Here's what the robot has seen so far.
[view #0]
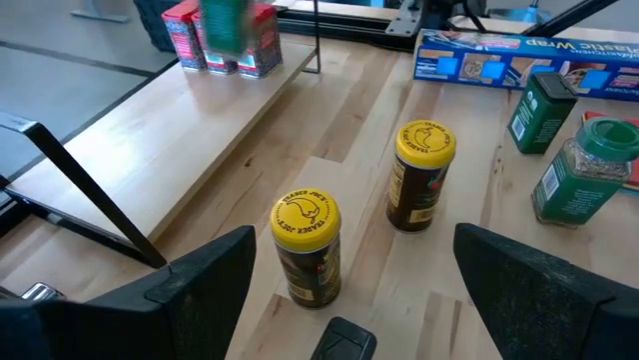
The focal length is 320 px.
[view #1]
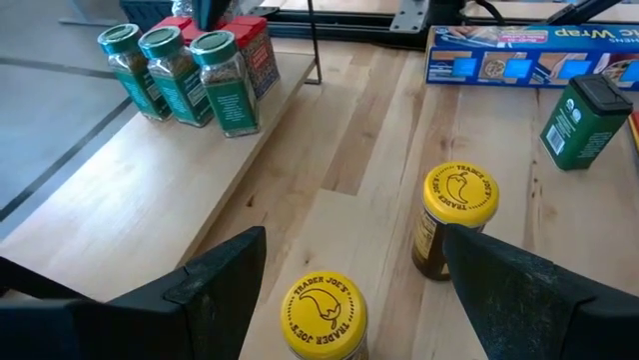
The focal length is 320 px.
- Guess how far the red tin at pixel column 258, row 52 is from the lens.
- 15.5 inches.
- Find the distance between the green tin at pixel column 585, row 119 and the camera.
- 12.1 inches.
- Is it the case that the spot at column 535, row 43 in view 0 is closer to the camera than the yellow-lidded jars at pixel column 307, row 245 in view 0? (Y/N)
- N.
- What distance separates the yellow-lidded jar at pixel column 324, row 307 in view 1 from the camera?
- 7.0 inches.
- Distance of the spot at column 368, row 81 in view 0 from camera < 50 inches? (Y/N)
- Y.
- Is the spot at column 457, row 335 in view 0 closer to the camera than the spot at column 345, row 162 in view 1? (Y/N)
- Y.
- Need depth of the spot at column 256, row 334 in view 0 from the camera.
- 10.8 inches.
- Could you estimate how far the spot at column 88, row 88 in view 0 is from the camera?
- 93.6 inches.
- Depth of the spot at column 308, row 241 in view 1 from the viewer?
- 13.1 inches.
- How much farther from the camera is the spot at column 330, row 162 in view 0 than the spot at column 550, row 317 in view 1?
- 13.8 inches.
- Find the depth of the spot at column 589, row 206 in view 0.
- 11.7 inches.
